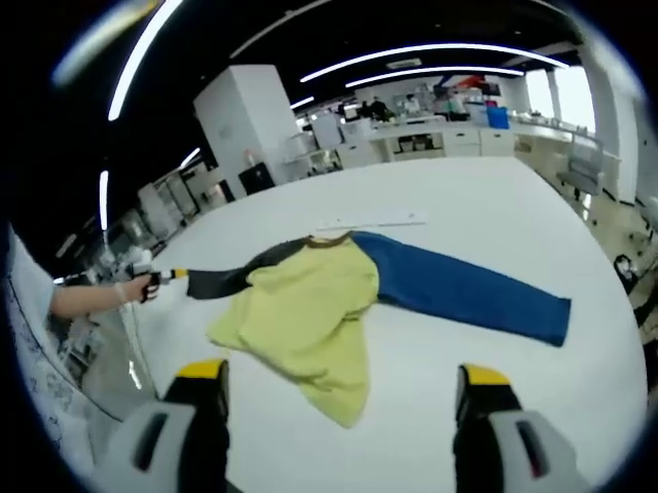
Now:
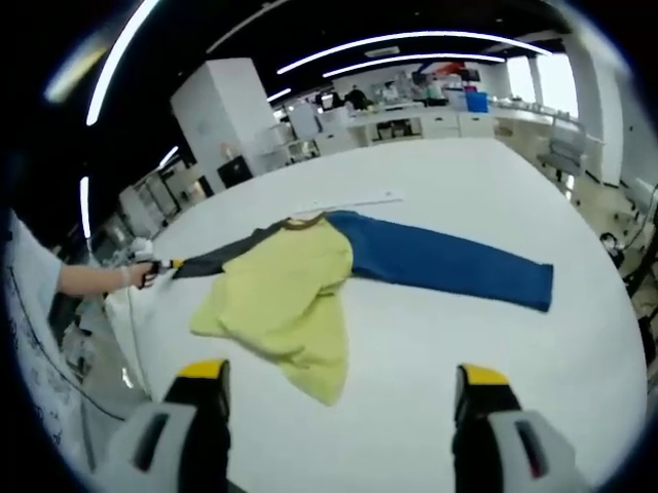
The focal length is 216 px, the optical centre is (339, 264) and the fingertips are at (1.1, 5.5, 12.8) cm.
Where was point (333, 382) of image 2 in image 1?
[354, 406]
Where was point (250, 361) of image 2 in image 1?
[271, 379]
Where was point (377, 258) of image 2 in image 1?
[403, 284]
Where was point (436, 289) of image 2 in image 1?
[458, 320]
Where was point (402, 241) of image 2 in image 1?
[427, 268]
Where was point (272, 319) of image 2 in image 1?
[295, 339]
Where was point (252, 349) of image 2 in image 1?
[273, 368]
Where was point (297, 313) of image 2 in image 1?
[321, 336]
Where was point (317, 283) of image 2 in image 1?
[342, 308]
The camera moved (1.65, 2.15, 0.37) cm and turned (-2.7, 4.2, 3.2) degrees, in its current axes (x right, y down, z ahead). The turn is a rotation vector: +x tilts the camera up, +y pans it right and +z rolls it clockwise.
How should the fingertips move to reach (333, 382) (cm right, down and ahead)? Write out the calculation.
Same point in image 1: (354, 406)
Lens distortion: too large to triangulate
Estimated depth ≈ 21.1 cm
Right of the camera ≈ -0.7 cm
Down from the camera ≈ 12.8 cm
From the fingertips = (right, down, depth) − fingertips = (-0.7, 12.8, 21.1) − (1.1, 5.5, 12.8) = (-1.8, 7.3, 8.3) cm
Between the fingers? no
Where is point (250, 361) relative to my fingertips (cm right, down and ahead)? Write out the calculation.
Same point in image 1: (271, 379)
Lens distortion: too large to triangulate
Estimated depth ≈ 26.5 cm
Right of the camera ≈ -12.6 cm
Down from the camera ≈ 13.6 cm
From the fingertips = (right, down, depth) − fingertips = (-12.6, 13.6, 26.5) − (1.1, 5.5, 12.8) = (-13.7, 8.1, 13.7) cm
Between the fingers? no
